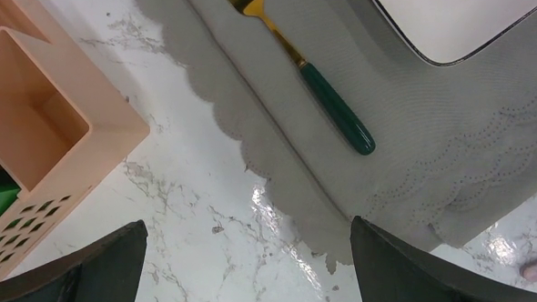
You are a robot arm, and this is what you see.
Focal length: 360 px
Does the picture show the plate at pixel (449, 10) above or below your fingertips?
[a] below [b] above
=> [b]
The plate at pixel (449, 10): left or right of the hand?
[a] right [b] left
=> [a]
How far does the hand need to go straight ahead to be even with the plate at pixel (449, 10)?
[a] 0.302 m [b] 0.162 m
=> [b]
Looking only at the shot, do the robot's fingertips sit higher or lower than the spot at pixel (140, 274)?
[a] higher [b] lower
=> [a]
